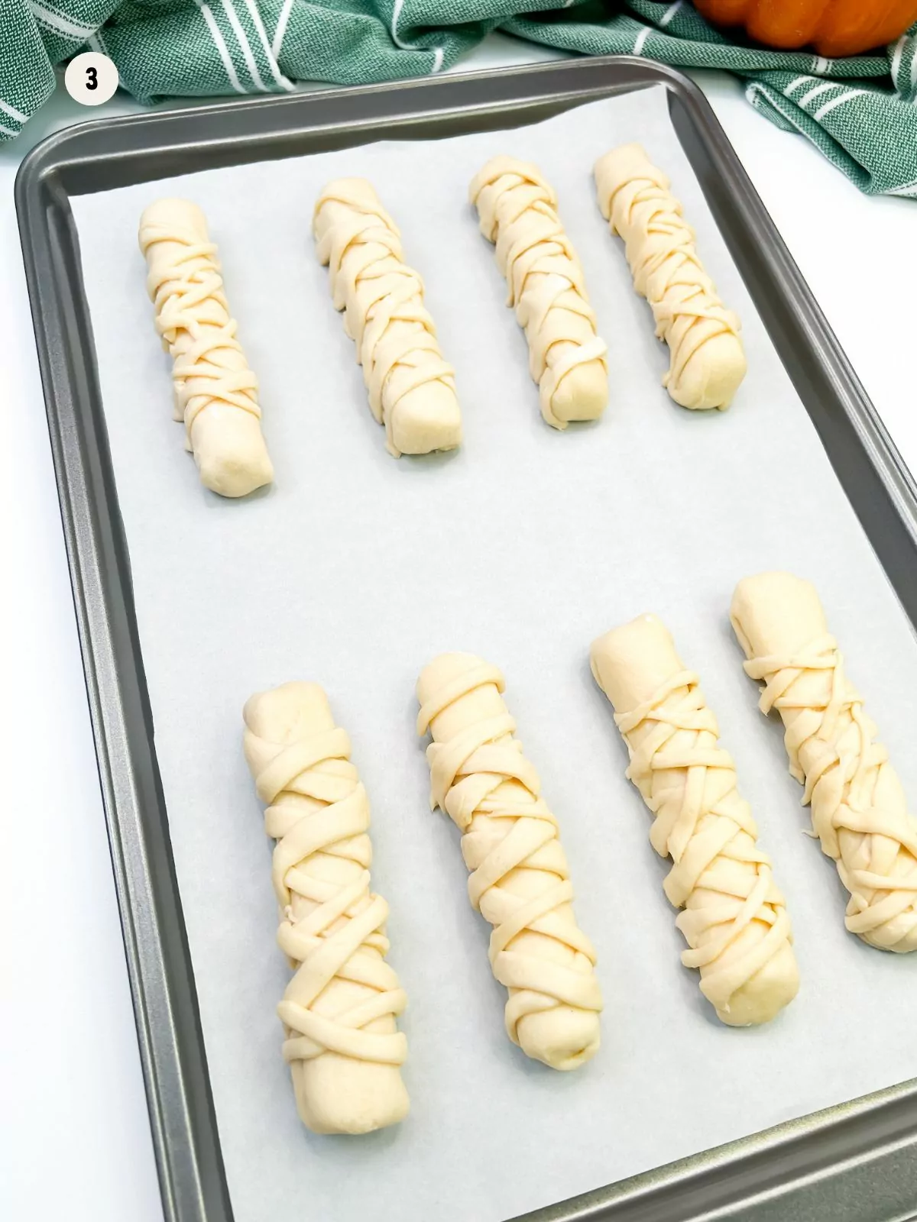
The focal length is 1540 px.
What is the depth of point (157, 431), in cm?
53.0
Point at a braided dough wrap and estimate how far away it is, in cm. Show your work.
Location: (328, 918)
Edge pixels: (291, 683), (361, 1130)
Size in pixels = sqrt((361 - 291)^2 + (1130 - 683)^2) = 452 px
Real size: about 12.8 cm
Distance from the camera = focal length * real size / size in pixels = 1540 * 12.8 / 452 = 43.6 cm
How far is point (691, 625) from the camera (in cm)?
50.9
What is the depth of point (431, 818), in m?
0.471
